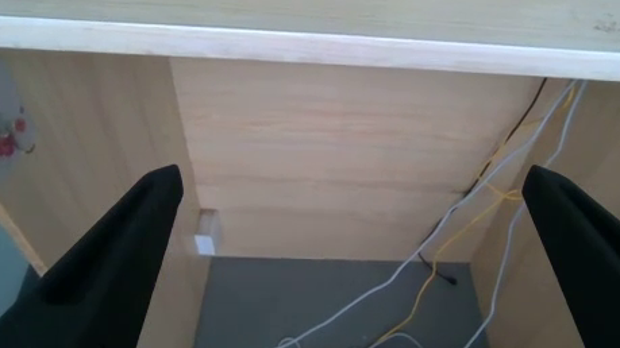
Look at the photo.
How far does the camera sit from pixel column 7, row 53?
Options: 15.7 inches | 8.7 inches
15.7 inches
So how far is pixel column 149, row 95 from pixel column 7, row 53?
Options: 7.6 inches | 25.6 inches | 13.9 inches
13.9 inches
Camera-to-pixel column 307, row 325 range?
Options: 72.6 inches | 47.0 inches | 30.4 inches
47.0 inches
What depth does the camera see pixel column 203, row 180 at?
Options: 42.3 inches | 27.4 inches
42.3 inches
